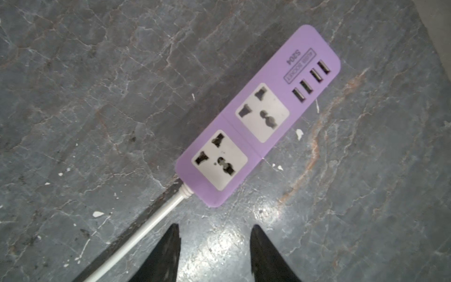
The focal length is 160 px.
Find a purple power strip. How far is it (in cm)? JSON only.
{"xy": [259, 115], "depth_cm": 13.1}
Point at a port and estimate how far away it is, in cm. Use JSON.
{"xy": [321, 64], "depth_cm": 13.8}
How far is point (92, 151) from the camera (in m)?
0.145
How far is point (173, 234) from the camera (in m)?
0.083
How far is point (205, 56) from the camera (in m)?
0.154
